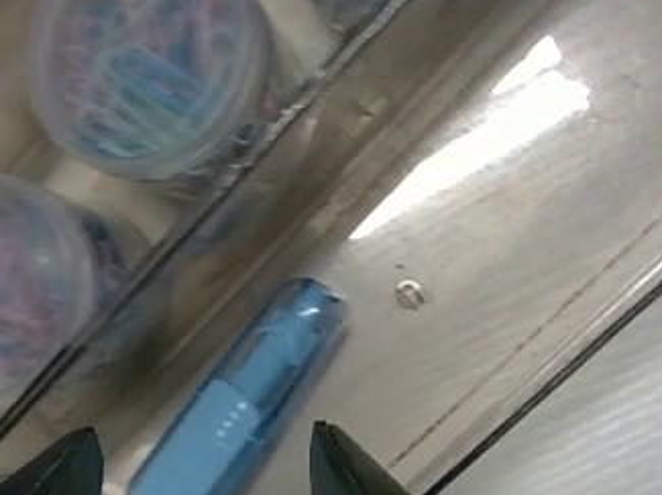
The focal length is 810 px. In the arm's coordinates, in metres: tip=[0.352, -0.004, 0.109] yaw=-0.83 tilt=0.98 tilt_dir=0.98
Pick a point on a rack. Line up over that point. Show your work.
Rack: at (498, 161)
Going straight down, the gripper lands at: (311, 428)
Gap right in the picture ≈ 0.052 m
Gap up in the picture ≈ 0.070 m
Picture right, in the arm's axes = (cos(yaw), sin(yaw)) = (cos(-0.83), sin(-0.83)) = (0.675, -0.738)
Picture up, in the arm's axes = (-sin(yaw), cos(yaw)) = (0.738, 0.675)
Move = gap right · picture right + gap up · picture up = 0.052 · (0.675, -0.738) + 0.070 · (0.738, 0.675) = (0.087, 0.009) m
Goal = tip + move = (0.352, -0.004) + (0.087, 0.009) = (0.439, 0.005) m
Length of the move = √(0.087² + 0.009²) = 0.087 m
Lined up to begin with (within 0.02 m)? 0.087 ≥ 0.02, so no
